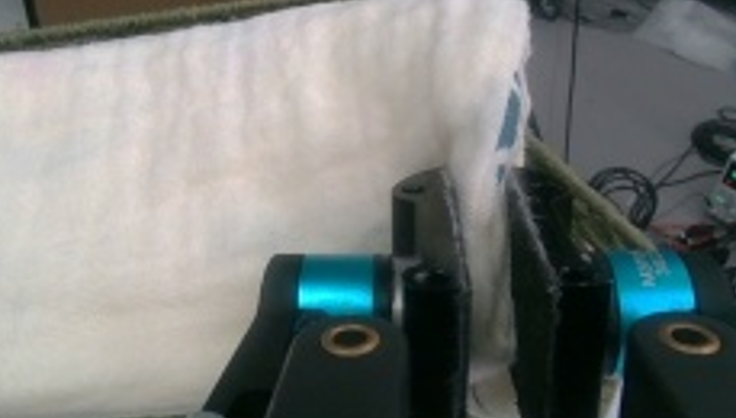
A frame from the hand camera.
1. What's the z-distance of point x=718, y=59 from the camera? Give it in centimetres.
213.6 centimetres.
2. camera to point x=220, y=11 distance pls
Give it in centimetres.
38.6 centimetres.
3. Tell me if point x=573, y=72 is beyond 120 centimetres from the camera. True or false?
True.
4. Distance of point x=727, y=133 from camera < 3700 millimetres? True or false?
True.
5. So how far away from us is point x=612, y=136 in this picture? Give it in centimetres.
178.5 centimetres.
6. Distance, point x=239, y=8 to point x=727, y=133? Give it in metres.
1.714 metres.
